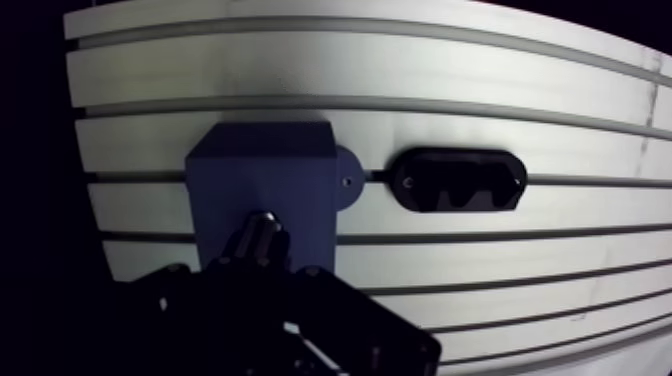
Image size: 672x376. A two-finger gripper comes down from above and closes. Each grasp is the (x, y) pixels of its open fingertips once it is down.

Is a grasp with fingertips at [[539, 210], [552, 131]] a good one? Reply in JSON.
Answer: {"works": false, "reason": "misses"}

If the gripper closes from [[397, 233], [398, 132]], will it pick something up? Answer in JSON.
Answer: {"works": false, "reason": "slips"}

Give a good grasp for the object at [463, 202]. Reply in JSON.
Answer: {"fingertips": [[460, 215], [466, 139]]}

